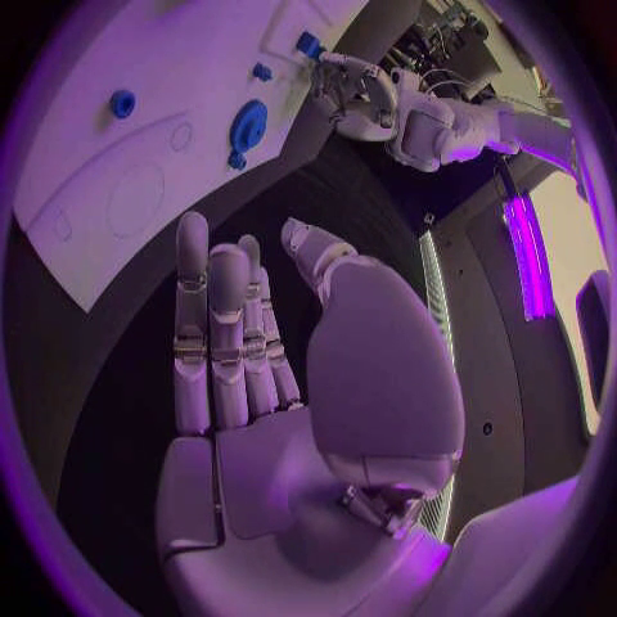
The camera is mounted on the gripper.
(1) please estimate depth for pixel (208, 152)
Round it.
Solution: 0.14 m.
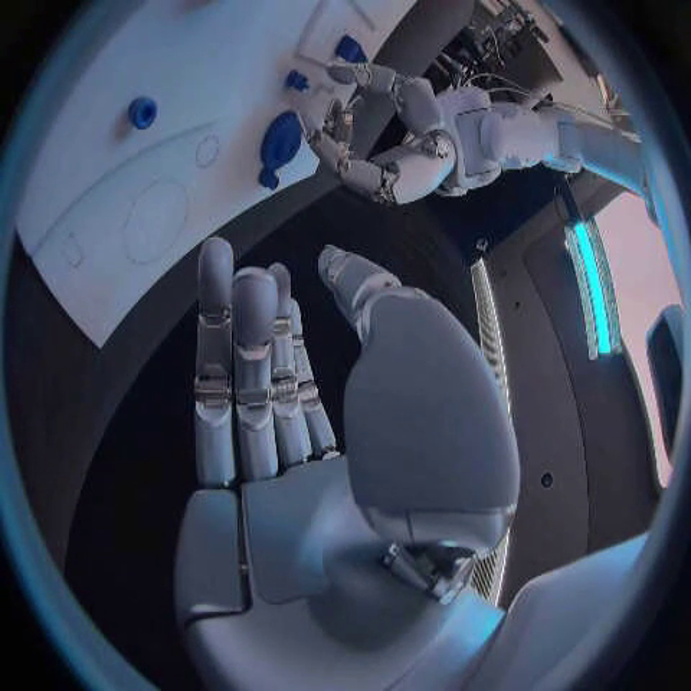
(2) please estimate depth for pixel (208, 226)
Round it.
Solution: 0.15 m.
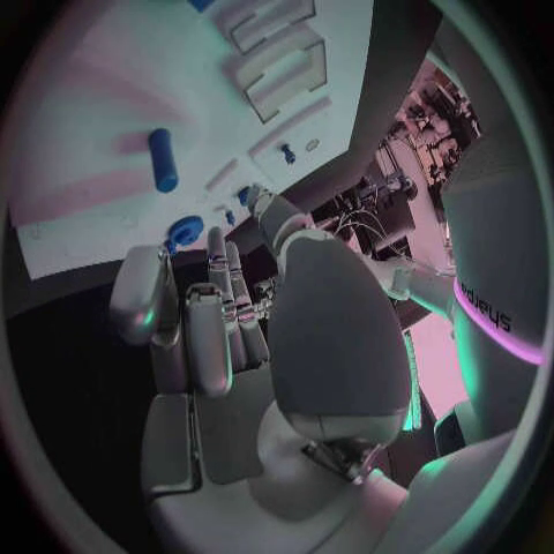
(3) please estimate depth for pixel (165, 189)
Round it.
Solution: 0.08 m.
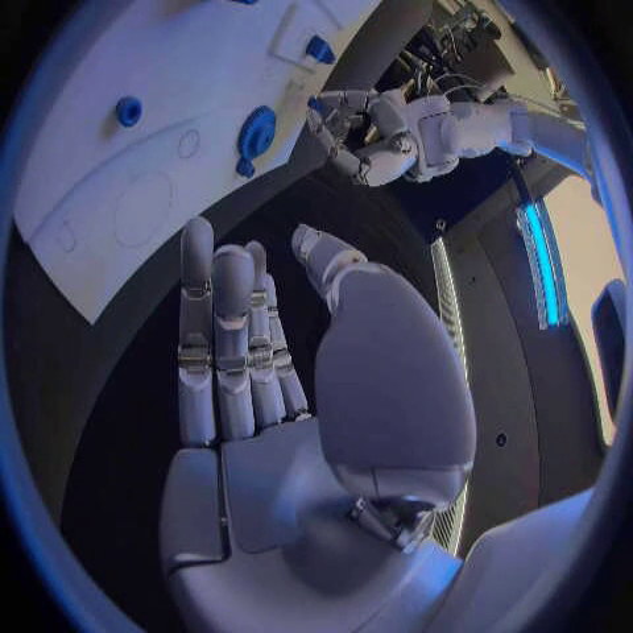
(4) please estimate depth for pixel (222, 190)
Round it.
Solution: 0.18 m.
